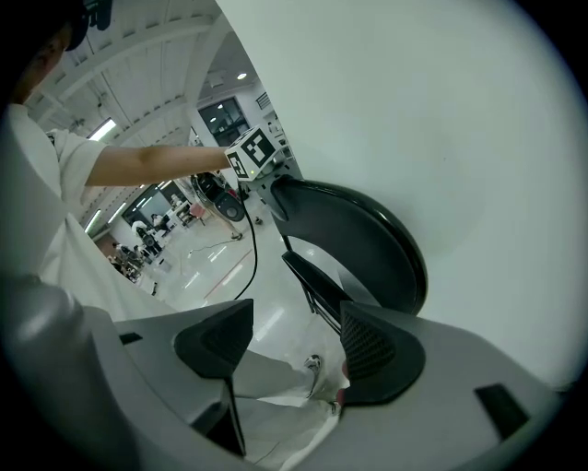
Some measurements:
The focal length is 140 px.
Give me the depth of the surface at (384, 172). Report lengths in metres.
about 0.130 m

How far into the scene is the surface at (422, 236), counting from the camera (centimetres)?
about 14.2 cm

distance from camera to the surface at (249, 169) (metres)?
about 0.225 m

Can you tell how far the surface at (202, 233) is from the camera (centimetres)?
about 311.9 cm

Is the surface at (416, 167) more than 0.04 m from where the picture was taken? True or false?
true

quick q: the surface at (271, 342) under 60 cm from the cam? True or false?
false

